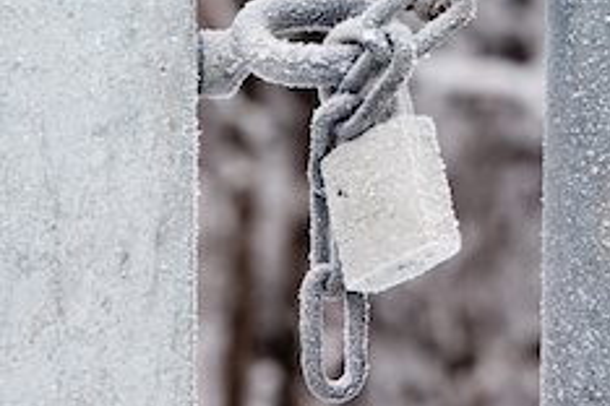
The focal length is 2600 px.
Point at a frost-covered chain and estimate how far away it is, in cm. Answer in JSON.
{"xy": [368, 61], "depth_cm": 62.8}
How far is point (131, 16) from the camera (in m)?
0.616
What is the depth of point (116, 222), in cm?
61.6
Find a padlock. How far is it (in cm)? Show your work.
Position in the image: (389, 204)
Opposite edges: (384, 290), (402, 102)
Size in pixels = √((402 - 384)² + (290 - 102)²) = 189 px
Physical size ≈ 4.5 cm
Distance = focal length · physical size / size in pixels = 2600 · 4.5 / 189 = 61.9 cm
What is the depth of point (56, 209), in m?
0.604
